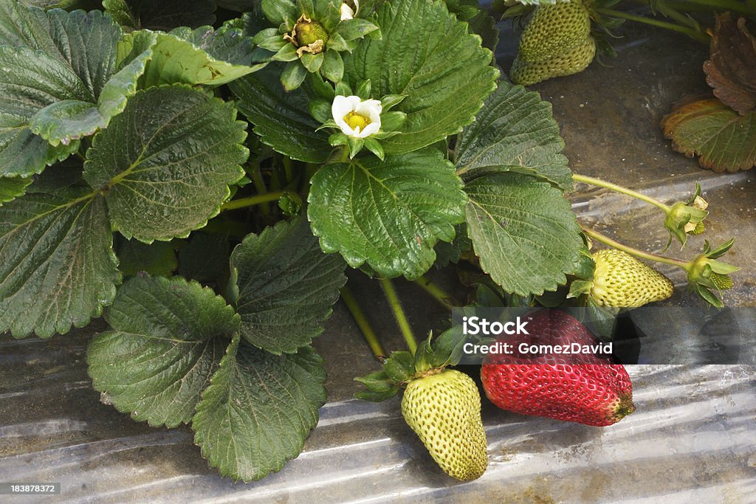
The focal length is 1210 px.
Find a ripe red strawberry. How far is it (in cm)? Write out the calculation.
Pixel: (559, 378)
Edges: (489, 359), (632, 396)
Size in the image = √((632 − 489)² + (396 − 359)²) = 148 px
Real size ≈ 5.2 cm
Depth = focal length × real size / size in the image = 1210 × 5.2 / 148 = 42.5 cm
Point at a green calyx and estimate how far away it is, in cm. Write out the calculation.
Pixel: (413, 366)
Edges: (355, 397), (465, 338)
Size in the image = √((465 − 355)² + (397 − 338)²) = 125 px
Real size ≈ 4.3 cm
Depth = focal length × real size / size in the image = 1210 × 4.3 / 125 = 41.6 cm
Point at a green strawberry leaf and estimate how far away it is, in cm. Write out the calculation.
Pixel: (167, 161)
Edges: (109, 216), (230, 104)
Size in the image = √((230 − 109)² + (216 − 104)²) = 165 px
Real size ≈ 5.2 cm
Depth = focal length × real size / size in the image = 1210 × 5.2 / 165 = 38.1 cm
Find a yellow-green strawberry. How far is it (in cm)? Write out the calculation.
Pixel: (448, 421)
Edges: (427, 376), (475, 478)
Size in the image = √((475 − 427)² + (478 − 376)²) = 113 px
Real size ≈ 3.9 cm
Depth = focal length × real size / size in the image = 1210 × 3.9 / 113 = 41.8 cm
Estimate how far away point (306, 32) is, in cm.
37.3
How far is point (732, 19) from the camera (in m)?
0.50
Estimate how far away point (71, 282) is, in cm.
39.1
